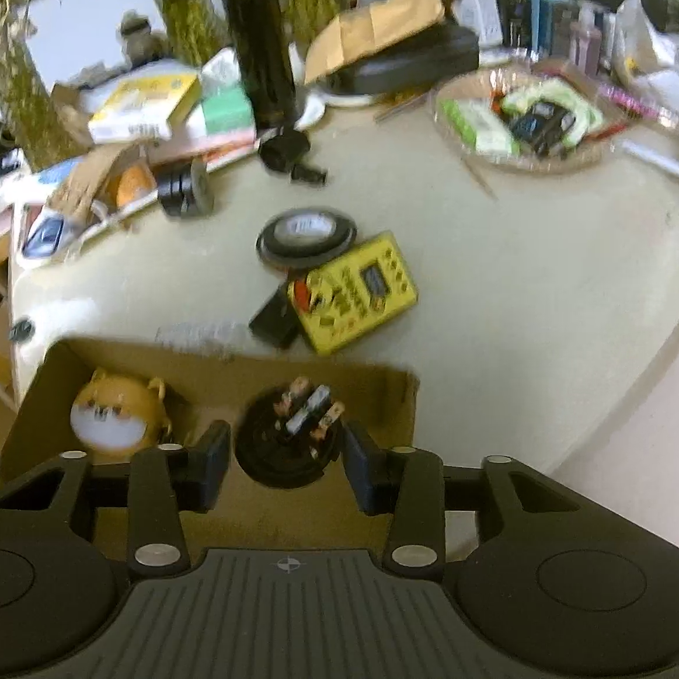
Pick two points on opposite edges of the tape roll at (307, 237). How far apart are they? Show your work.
Physical size ≈ 8.5 cm
Opposite edges: (256, 243), (356, 234)
Size in pixels = sqrt((356 - 256)^2 + (243 - 234)^2) = 100 px
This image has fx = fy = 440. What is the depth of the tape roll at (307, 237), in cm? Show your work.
Depth = focal length * physical size / size in pixels = 440 * 8.5 / 100 = 37.4 cm
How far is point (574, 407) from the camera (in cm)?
25.5
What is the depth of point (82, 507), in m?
0.073
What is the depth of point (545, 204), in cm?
36.8
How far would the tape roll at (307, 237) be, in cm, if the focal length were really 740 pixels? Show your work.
Depth = focal length * physical size / size in pixels = 740 * 8.5 / 100 = 62.9 cm
